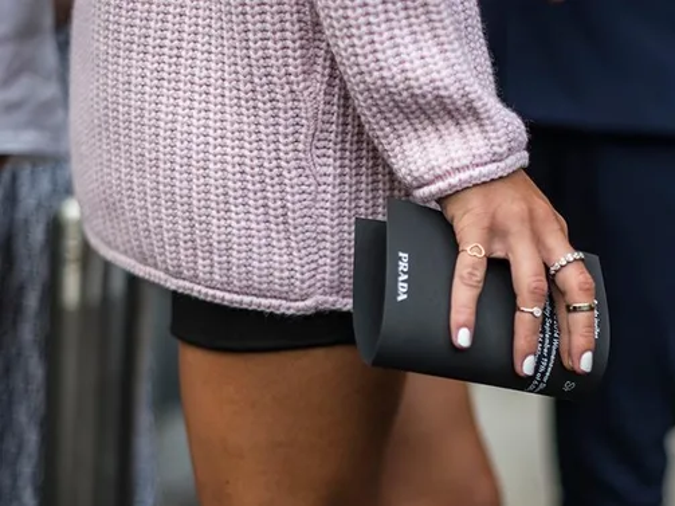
What's the physical length of the sweater cuff at 470,177? Report lengths in metres. Reply in plain English.
I make the sweater cuff at 470,177 about 0.10 metres.
